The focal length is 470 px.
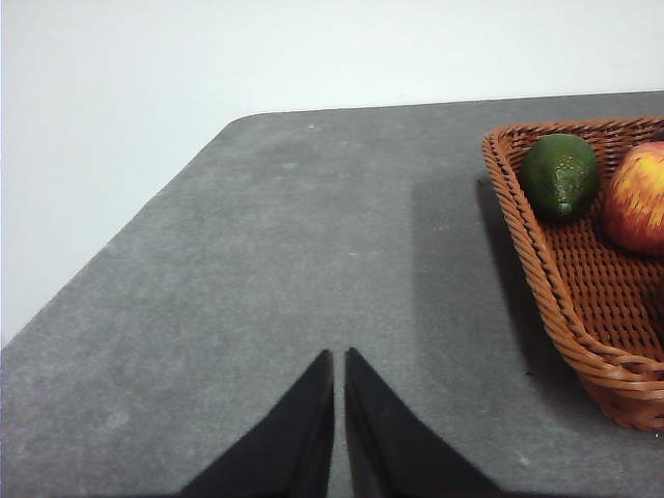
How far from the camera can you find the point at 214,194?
0.50 m

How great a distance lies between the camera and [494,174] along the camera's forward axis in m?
0.34

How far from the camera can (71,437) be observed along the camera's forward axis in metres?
0.25

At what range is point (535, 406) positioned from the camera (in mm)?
243

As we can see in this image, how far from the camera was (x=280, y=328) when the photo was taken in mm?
311

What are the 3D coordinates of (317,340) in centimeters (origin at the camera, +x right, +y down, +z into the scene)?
(-1.4, 5.8, 29.8)

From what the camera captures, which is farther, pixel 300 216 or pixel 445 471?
pixel 300 216

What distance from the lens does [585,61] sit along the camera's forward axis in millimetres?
649

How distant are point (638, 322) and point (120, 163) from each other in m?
0.78

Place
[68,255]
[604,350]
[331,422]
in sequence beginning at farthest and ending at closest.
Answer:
1. [68,255]
2. [604,350]
3. [331,422]

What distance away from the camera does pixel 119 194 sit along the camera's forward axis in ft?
2.71

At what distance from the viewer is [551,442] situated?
8.88 inches

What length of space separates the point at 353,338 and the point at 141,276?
18.9 centimetres

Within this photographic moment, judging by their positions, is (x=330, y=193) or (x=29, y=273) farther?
(x=29, y=273)

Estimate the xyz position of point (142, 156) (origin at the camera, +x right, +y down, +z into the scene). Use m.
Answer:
(-0.329, -0.156, 0.790)

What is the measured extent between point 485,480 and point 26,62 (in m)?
0.89

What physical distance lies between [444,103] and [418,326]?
49.2 centimetres

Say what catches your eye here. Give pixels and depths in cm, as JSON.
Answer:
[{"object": "green fruit", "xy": [560, 174], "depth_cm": 34.1}]
